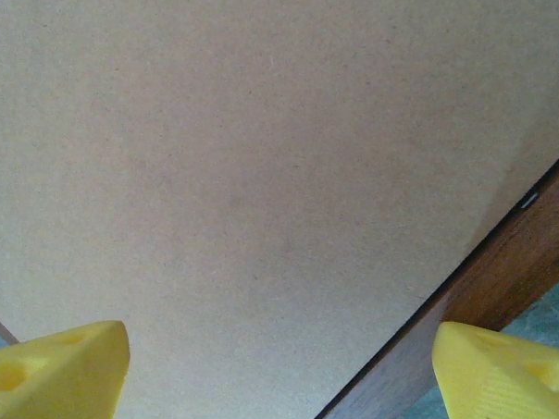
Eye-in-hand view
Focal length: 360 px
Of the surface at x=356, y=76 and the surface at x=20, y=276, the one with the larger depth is the surface at x=20, y=276.
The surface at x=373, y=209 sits 95 millimeters from the camera.
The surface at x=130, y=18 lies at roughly 119 millimeters from the camera.
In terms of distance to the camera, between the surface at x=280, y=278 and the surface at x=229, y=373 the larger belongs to the surface at x=229, y=373.
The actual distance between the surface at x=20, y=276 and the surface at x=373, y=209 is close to 211 millimeters.
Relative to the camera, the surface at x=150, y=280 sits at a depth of 149 millimeters.
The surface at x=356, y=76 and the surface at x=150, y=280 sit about 113 millimeters from each other.
